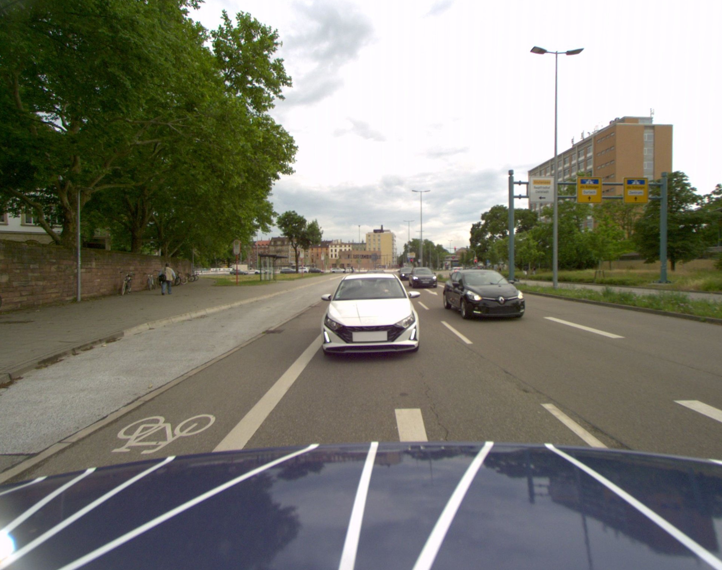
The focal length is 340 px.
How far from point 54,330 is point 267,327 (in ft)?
16.6

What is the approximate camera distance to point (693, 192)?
111 ft

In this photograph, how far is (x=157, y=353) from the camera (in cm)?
736

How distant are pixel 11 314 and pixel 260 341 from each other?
8.72 meters

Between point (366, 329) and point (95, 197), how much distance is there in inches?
759

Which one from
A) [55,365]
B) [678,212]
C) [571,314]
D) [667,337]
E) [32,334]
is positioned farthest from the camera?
[678,212]

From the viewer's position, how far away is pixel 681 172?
33.3m

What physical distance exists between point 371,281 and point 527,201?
61.0ft

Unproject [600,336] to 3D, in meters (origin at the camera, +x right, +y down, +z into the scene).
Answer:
(5.42, 1.16, 7.46)

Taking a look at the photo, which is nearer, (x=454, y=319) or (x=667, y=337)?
(x=667, y=337)

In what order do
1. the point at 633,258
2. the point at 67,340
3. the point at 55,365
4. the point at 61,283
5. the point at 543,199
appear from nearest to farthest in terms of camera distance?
the point at 55,365
the point at 67,340
the point at 61,283
the point at 543,199
the point at 633,258

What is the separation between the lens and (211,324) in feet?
36.2

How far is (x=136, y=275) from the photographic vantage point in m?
19.8

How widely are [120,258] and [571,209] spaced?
56.7 m

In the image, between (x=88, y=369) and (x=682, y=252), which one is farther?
(x=682, y=252)

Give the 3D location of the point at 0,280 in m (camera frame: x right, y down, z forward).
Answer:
(-10.83, -0.17, 10.73)

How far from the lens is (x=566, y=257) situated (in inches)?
2057

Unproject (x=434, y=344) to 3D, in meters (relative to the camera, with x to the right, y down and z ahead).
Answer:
(1.62, 1.29, 7.39)

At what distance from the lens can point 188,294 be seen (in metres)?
19.1

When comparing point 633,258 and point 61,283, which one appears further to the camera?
point 633,258

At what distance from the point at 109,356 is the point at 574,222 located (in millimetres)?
57821

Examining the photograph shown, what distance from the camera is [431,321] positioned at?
10.5 metres

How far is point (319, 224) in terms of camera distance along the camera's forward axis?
60.4 metres
